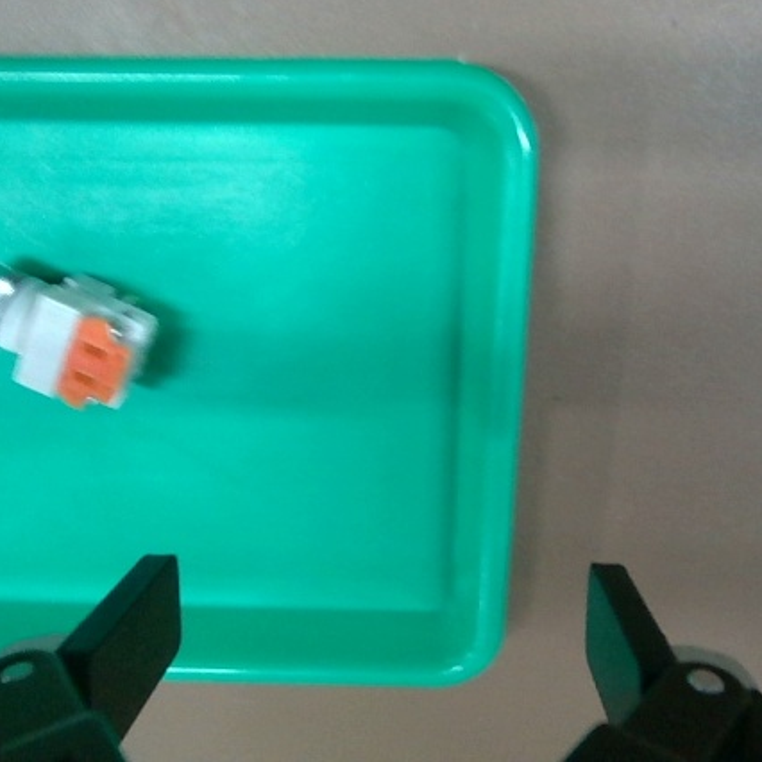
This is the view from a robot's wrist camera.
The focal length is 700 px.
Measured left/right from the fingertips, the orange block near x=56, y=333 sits 11.8 centimetres left.
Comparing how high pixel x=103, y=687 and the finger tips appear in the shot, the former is lower.
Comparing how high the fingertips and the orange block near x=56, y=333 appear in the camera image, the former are lower.
